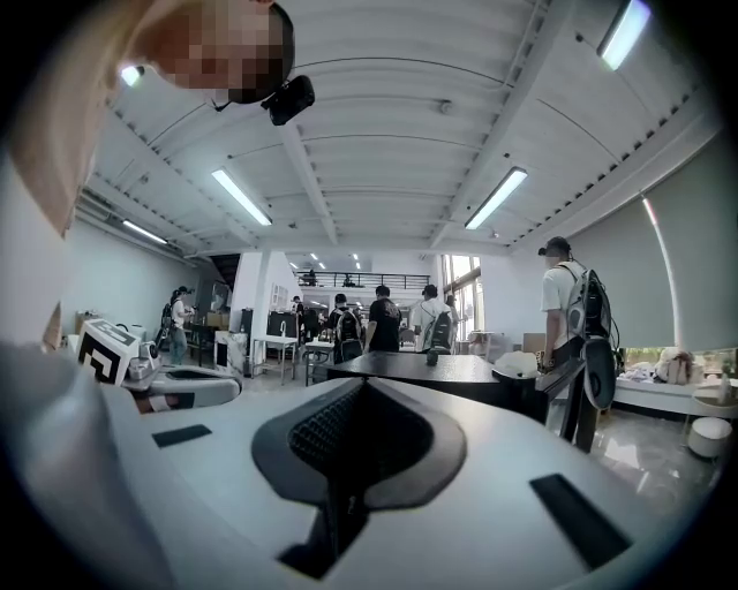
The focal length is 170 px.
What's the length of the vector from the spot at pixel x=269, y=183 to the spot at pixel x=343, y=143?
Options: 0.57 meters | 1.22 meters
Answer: 1.22 meters
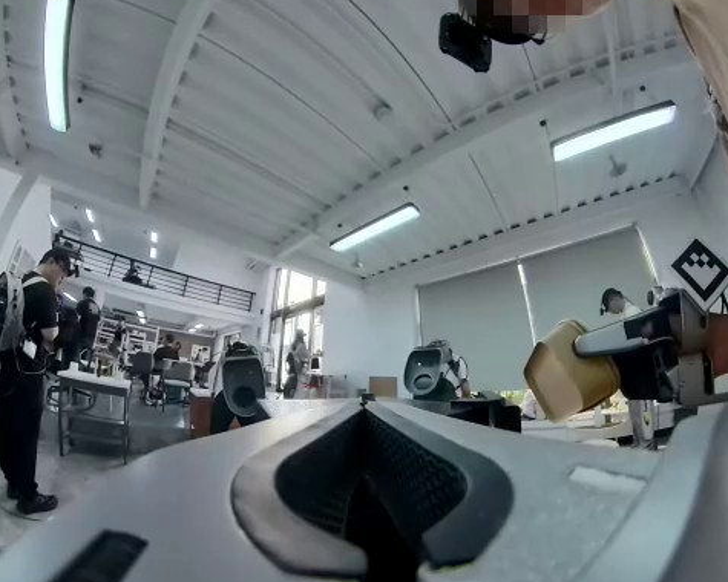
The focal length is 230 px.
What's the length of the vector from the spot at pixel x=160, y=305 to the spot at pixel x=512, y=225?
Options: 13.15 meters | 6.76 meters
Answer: 6.76 meters
